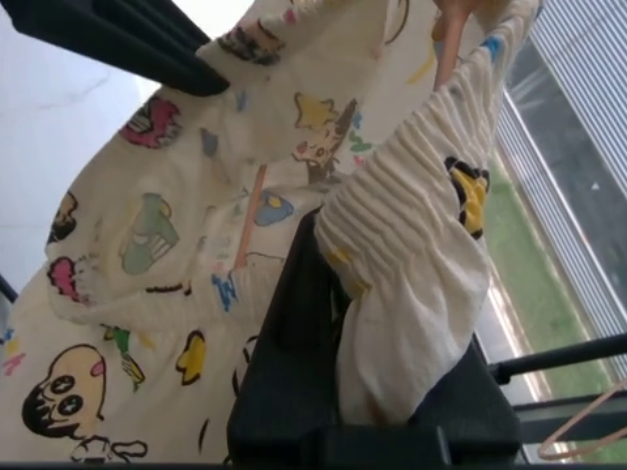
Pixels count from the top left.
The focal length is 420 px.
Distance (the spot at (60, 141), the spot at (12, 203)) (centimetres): 21
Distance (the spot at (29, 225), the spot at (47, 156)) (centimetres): 20
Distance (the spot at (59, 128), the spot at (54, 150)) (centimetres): 7
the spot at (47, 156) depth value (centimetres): 109
